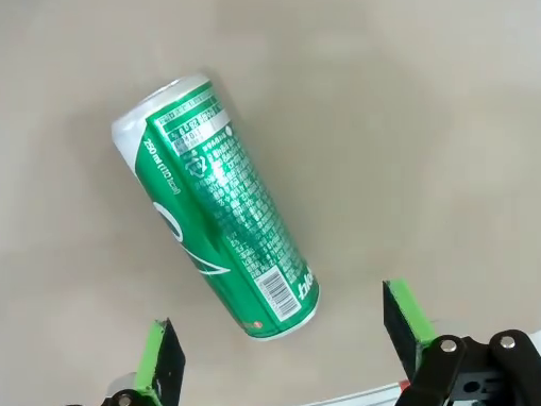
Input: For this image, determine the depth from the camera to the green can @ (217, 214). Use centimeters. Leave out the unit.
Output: 17.0
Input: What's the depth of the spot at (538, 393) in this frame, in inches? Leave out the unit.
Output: 3.1
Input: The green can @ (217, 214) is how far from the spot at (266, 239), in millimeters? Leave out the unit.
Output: 27
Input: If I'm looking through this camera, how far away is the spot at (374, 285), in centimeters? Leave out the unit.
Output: 25.2
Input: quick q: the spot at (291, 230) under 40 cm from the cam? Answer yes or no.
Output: Yes
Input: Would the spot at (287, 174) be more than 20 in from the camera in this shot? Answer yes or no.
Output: No
